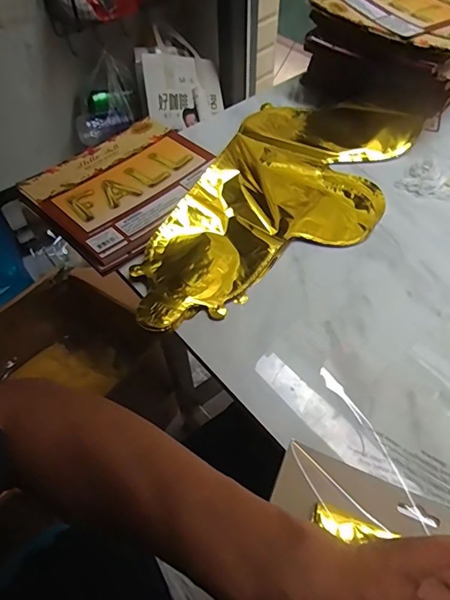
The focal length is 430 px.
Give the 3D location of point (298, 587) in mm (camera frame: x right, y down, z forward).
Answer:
(36, 141, 211)

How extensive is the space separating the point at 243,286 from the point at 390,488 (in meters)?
0.208

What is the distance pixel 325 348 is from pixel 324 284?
7.1cm

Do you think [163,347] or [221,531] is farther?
[163,347]

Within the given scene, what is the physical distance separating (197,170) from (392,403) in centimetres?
32.5

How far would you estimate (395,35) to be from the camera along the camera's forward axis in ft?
1.658

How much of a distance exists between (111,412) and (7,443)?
61mm

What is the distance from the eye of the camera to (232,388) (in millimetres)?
359

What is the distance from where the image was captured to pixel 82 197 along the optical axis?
476 mm

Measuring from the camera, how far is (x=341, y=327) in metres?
0.389

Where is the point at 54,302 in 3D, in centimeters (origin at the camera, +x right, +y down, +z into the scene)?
(-35.2, 0.4, 88.8)

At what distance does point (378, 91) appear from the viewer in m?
0.549

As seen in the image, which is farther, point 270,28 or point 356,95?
point 270,28

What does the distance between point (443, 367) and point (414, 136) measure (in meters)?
0.320

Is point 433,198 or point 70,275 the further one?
point 70,275

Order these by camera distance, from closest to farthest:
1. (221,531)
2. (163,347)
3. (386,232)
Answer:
(221,531) < (386,232) < (163,347)

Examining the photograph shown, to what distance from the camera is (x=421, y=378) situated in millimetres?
355

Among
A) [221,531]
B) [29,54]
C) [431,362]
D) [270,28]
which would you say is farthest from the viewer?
[270,28]

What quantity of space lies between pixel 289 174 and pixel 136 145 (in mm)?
194

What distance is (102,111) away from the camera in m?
0.965

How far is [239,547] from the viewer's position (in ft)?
0.724

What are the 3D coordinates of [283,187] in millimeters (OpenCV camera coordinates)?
(67, -128, 487)

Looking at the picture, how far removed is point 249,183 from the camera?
49.0 cm
